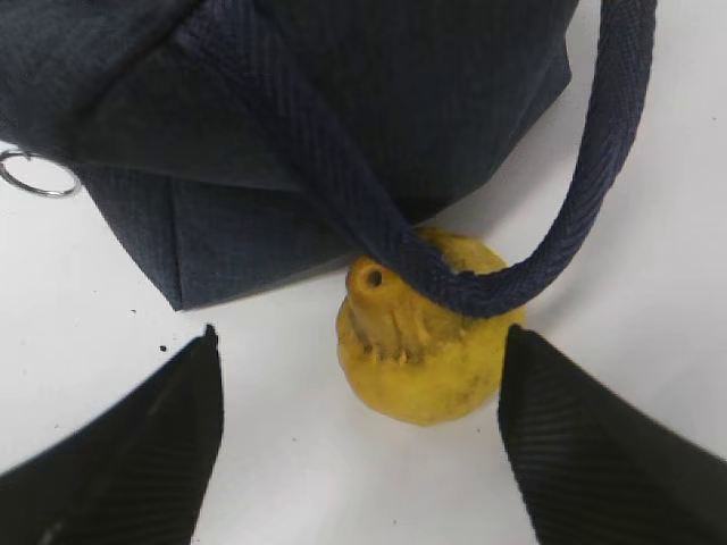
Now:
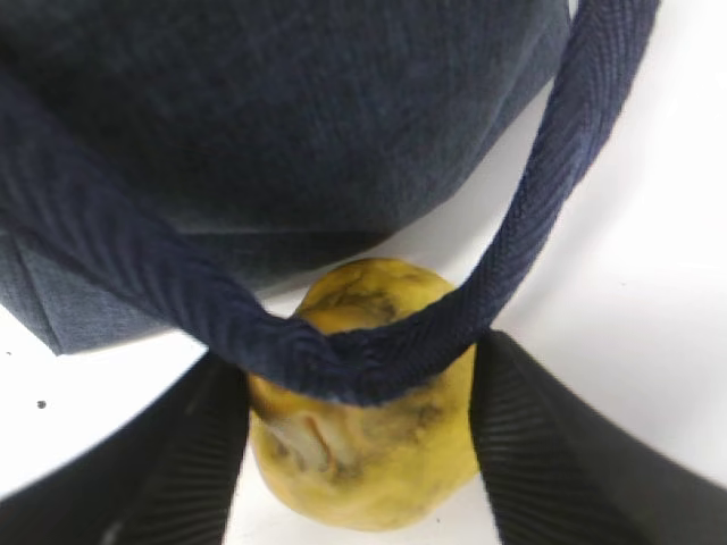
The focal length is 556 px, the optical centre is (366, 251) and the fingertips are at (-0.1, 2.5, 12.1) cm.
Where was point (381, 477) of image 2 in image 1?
[436, 366]
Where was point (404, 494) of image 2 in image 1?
[453, 383]
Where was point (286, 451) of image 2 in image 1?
[370, 347]
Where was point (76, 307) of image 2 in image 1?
[205, 264]
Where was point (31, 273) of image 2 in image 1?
[178, 235]
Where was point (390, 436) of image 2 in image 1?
[442, 330]
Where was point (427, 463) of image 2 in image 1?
[469, 359]
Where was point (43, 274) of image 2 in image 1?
[188, 236]
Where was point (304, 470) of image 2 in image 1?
[383, 360]
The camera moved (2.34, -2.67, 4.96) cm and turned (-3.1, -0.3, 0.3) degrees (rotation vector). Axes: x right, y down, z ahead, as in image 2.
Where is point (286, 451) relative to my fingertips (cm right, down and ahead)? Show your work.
Match in image 1: (370, 347)
Lens distortion: small
Corrected for the turn = (370, 347) rotated by (3.1, 0.3, -0.3) degrees = (373, 316)
Disparity in y = 316 - 451 = -135 px
Pixels from centre = 316 - 251 = 65 px
Depth = (focal length * move down - pixels from centre * move ahead) / disparity = (556 * (-2.67) - 65 * 4.96) / (-135) = (-1484.52 - 322.4) / (-135) = -1806.92 / (-135) = 13.4 cm
Right of the camera = (x - centre x) * depth / focal length = (286 - 366) * 13.4 / 556 = -1.9 cm
Down from the camera = (y - centre y) * depth / focal length = (451 - 251) * 13.4 / 556 = 4.8 cm
Offset = (right, down, depth) - fingertips = (-1.9, 4.8, 13.4) - (-0.1, 2.5, 12.1) = (-1.8, 2.3, 1.3) cm
Is that point where the fingertips would close? no
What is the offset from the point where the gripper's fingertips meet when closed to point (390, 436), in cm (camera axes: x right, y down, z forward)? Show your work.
Match in image 1: (442, 330)
Lens distortion: small
Corrected for the turn = (442, 330) rotated by (3.1, 0.3, -0.3) degrees = (445, 299)
Disparity in y = 299 - 436 = -137 px
Pixels from centre = 299 - 251 = 48 px
Depth = (focal length * move down - pixels from centre * move ahead) / disparity = (556 * (-2.67) - 48 * 4.96) / (-137) = (-1484.52 - 238.08) / (-137) = -1722.6 / (-137) = 12.6 cm
Right of the camera = (x - centre x) * depth / focal length = (390 - 366) * 12.6 / 556 = 0.5 cm
Down from the camera = (y - centre y) * depth / focal length = (436 - 251) * 12.6 / 556 = 4.2 cm
Offset = (right, down, depth) - fingertips = (0.5, 4.2, 12.6) - (-0.1, 2.5, 12.1) = (0.6, 1.7, 0.5) cm
Is that point where the fingertips would close? maybe
